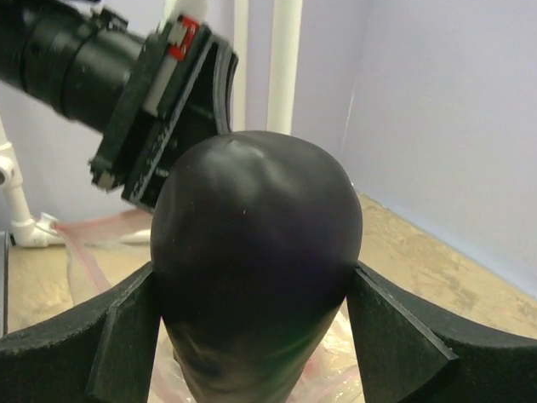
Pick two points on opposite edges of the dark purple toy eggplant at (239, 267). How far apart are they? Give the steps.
Physical span ~ 6.6 cm
Opposite edges: (153, 267), (354, 267)
Apparent span = 354 - 153 = 201 px
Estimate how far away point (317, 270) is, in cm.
11.2
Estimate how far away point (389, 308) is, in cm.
9.7
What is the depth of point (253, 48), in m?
0.697
